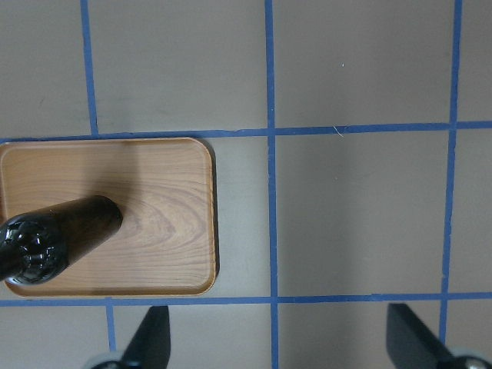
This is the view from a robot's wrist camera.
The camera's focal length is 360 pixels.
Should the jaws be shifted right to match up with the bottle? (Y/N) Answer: N
